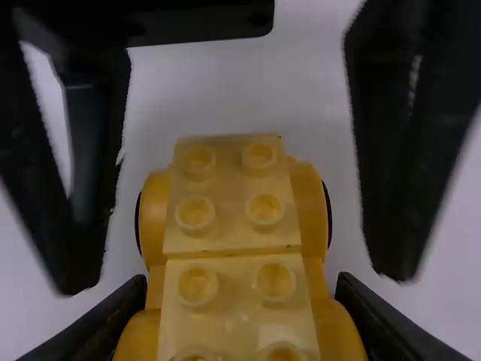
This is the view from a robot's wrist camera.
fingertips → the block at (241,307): 4.0cm.
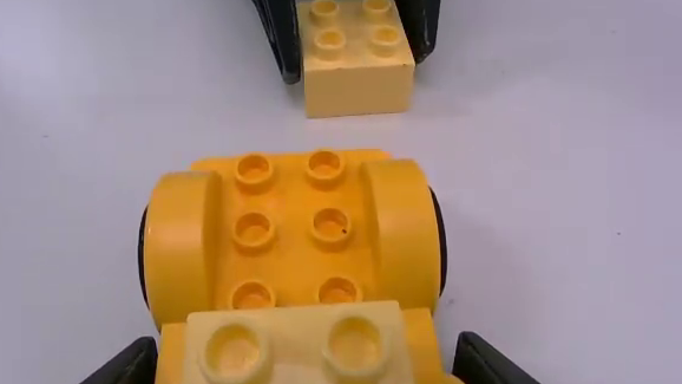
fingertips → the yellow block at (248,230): 3.0cm.
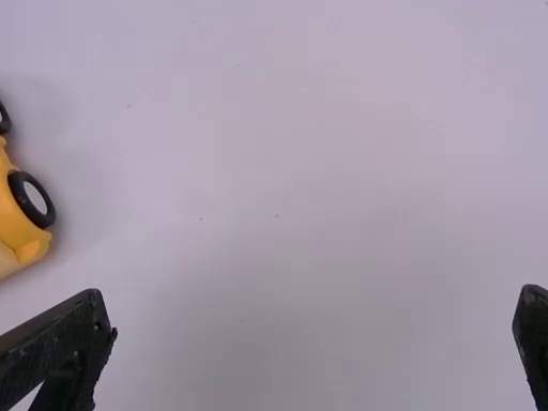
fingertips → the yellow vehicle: 13.3cm.
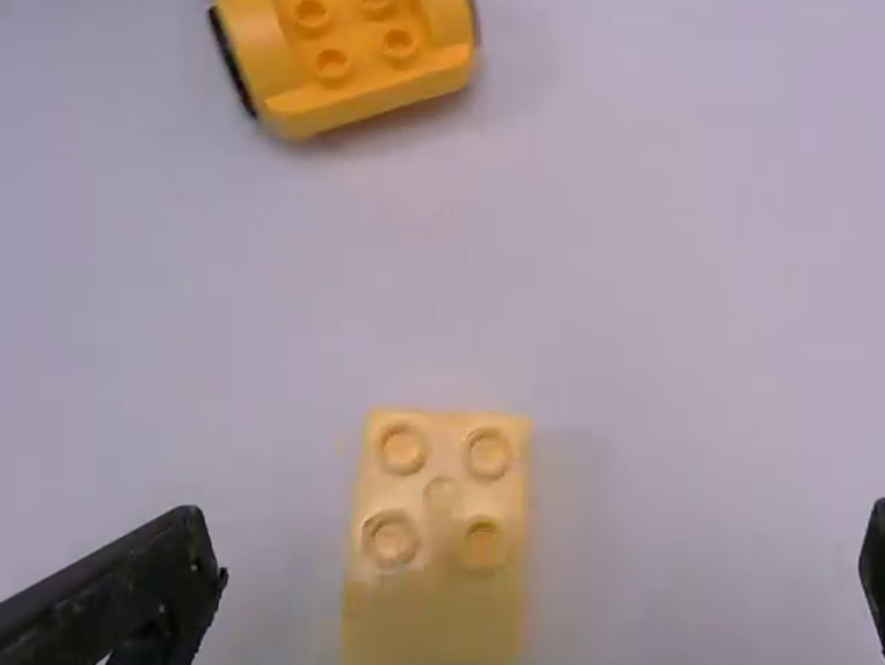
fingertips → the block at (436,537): 3.0cm.
